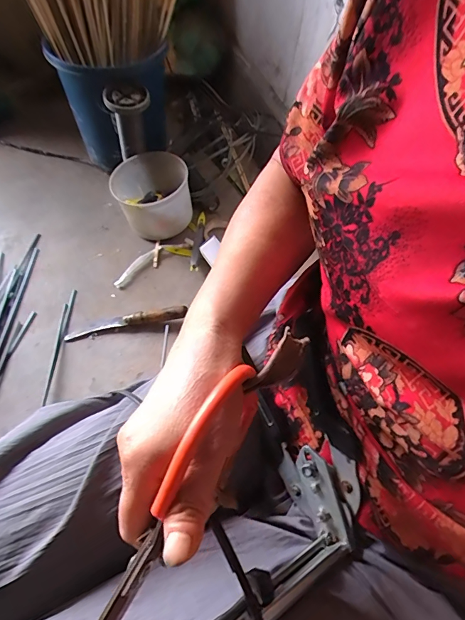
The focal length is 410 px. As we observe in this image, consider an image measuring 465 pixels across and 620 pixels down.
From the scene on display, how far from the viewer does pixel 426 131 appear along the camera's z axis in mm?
204

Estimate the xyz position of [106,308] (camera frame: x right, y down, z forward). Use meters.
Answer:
(-0.246, -0.002, 0.795)

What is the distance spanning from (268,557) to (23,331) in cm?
64.7

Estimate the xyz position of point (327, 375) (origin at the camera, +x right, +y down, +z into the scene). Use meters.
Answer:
(0.070, 0.048, 0.299)

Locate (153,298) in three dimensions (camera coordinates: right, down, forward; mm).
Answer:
(-158, -23, 810)

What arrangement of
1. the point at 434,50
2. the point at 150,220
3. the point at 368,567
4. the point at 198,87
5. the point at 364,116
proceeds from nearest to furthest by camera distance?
1. the point at 434,50
2. the point at 364,116
3. the point at 368,567
4. the point at 150,220
5. the point at 198,87

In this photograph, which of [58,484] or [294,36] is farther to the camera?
[294,36]

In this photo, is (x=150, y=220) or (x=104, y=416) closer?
(x=104, y=416)

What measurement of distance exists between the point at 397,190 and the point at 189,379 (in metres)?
0.147

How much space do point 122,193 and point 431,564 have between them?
801mm

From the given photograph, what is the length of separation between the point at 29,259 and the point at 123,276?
0.206m

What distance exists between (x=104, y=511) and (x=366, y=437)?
0.620ft

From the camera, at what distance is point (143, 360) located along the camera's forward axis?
740mm

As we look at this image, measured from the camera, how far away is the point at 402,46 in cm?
21.1

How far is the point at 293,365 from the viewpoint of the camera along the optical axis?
255 mm

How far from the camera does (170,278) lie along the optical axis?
83.4cm

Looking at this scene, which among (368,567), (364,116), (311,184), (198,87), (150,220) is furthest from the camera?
(198,87)

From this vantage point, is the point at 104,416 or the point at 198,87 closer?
the point at 104,416

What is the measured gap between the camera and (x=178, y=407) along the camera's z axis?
0.221m

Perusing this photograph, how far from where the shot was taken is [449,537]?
24.6 cm

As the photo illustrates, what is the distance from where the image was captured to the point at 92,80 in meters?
0.802

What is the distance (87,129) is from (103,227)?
0.784 ft

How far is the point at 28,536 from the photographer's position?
270 millimetres
